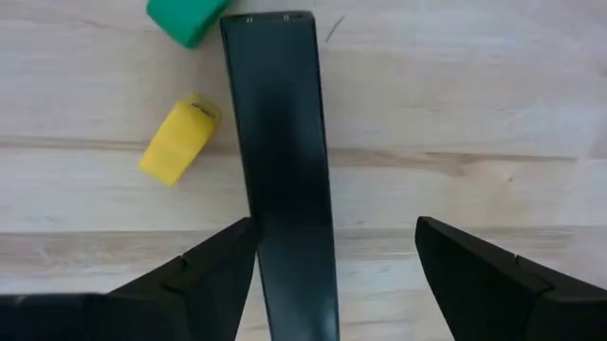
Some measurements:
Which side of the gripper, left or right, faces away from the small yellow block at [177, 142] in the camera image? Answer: right
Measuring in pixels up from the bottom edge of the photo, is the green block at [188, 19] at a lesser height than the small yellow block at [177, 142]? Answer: no
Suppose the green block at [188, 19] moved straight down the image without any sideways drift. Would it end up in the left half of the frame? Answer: yes
